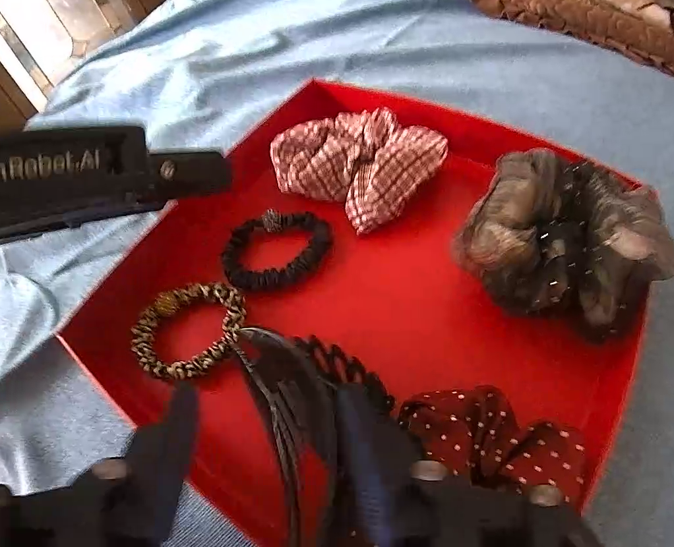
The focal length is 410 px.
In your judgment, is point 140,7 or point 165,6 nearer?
point 165,6

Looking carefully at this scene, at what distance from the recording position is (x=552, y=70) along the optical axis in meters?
0.295

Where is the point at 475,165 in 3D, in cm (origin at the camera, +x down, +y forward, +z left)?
(-6.6, 23.3, -8.6)

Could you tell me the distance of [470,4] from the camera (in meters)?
0.374

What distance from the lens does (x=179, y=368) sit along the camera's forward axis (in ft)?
0.582

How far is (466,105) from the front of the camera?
0.276m

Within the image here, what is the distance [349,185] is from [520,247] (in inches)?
3.88

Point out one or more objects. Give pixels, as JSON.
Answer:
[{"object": "leopard-print hair tie", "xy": [188, 333]}]

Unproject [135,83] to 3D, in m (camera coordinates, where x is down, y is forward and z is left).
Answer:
(-0.213, 0.368, 0.211)

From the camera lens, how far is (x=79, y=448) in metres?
0.166

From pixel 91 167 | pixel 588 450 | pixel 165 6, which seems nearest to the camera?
pixel 91 167

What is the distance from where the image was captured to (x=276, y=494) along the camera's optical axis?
0.148 meters

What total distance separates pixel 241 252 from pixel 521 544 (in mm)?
195

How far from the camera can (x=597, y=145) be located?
0.776 ft

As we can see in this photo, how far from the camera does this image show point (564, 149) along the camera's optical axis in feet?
0.608

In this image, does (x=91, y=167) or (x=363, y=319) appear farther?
(x=363, y=319)

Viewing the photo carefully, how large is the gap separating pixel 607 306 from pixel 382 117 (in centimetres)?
15.7

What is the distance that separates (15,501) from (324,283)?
0.167m
